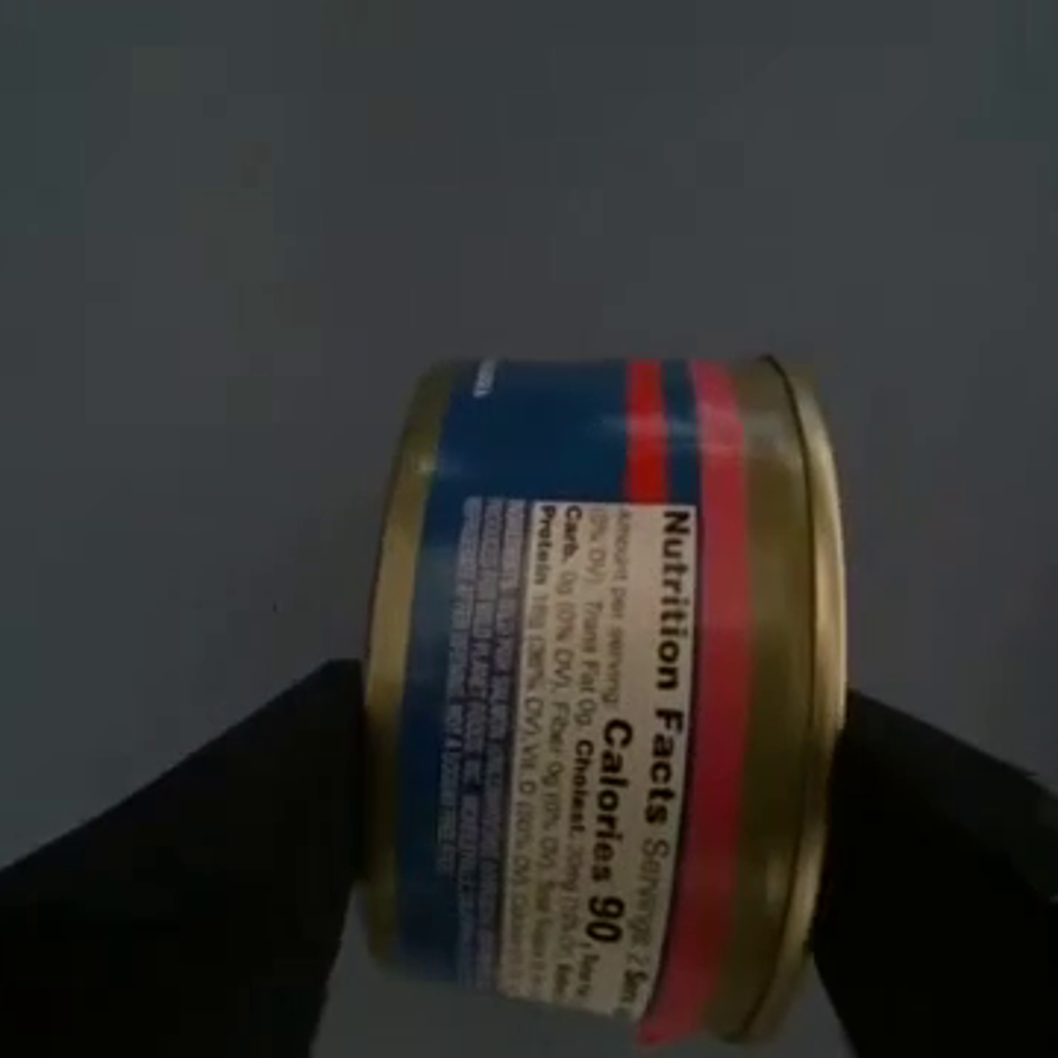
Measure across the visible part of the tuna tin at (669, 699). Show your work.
True span ≈ 4.3 cm
Opposite edges: (368, 696), (841, 702)
Span in the image = √((841 - 368)² + (702 - 696)²) = 473 px
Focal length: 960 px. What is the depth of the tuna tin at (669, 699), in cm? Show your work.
Distance from the camera = focal length · true span / span in the image = 960 · 4.3 / 473 = 8.7 cm
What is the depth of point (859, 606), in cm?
17.3
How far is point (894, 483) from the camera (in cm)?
17.7
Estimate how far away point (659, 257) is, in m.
0.185
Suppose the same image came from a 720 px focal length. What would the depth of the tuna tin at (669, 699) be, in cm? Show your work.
Distance from the camera = focal length · true span / span in the image = 720 · 4.3 / 473 = 6.5 cm
